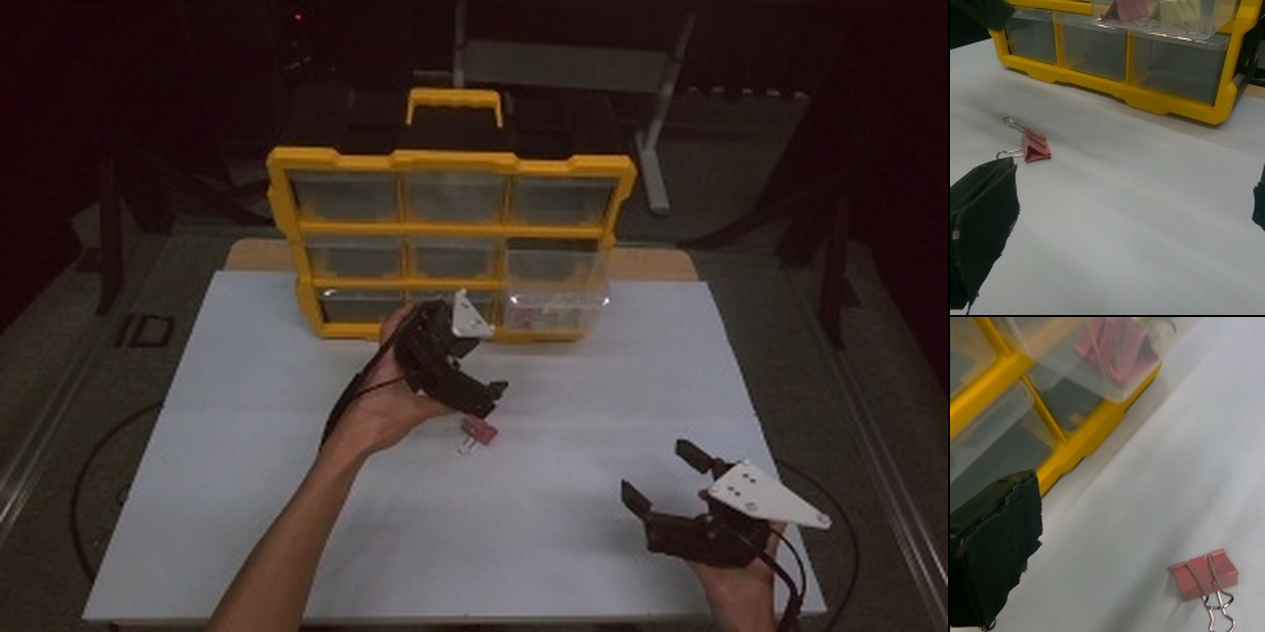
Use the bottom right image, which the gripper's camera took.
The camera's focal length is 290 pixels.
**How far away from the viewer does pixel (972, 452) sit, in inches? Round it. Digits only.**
7

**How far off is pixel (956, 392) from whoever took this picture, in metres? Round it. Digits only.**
0.17

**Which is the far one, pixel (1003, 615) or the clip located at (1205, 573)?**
pixel (1003, 615)

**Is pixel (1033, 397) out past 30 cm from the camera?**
no

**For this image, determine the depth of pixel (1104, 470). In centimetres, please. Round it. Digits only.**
27

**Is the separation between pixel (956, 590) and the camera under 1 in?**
no

